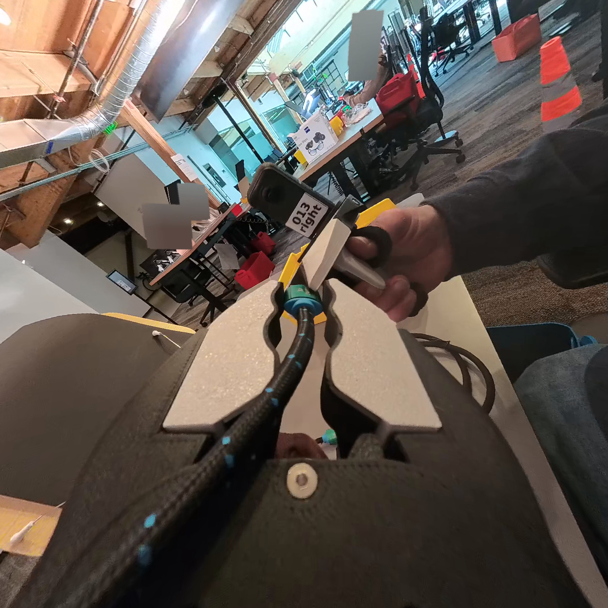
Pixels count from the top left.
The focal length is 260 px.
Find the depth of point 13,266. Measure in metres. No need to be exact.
3.66m or so.
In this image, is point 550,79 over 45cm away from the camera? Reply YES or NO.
YES
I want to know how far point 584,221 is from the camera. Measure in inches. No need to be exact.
It's roughly 9in from the lens.
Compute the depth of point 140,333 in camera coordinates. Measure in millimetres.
Approximately 497mm.
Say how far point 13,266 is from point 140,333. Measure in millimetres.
roughly 5020mm
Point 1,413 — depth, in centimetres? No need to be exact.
I'd say 37cm.
